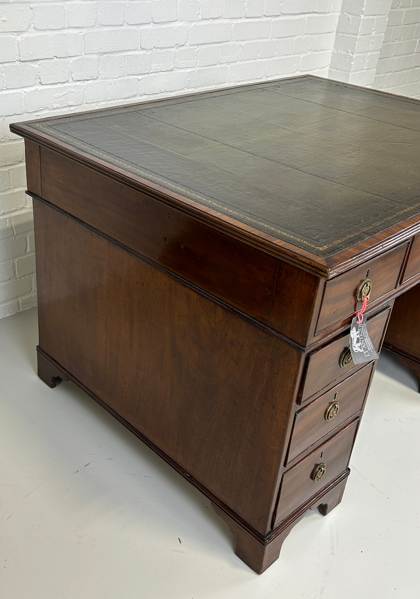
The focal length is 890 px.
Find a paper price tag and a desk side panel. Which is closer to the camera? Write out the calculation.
Paper price tag: pixel (361, 343), depth ≈ 191.0 cm
Desk side panel: pixel (168, 363), depth ≈ 212.6 cm
Compare the depths: 191.0 < 212.6
Answer: paper price tag
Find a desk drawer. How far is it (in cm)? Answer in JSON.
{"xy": [308, 471], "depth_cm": 207.4}
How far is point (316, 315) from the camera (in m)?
1.77
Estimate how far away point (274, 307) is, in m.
1.81
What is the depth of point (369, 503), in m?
2.31
